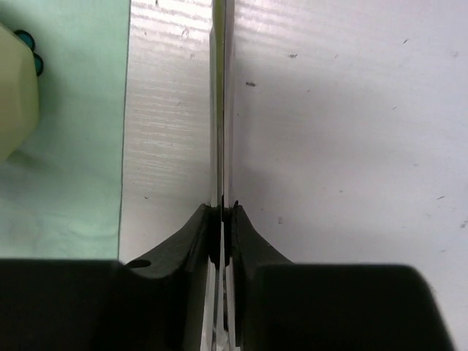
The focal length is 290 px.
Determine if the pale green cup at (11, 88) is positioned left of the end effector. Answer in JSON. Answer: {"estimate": true}
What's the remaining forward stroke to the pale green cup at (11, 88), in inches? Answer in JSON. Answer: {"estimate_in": 0.4}
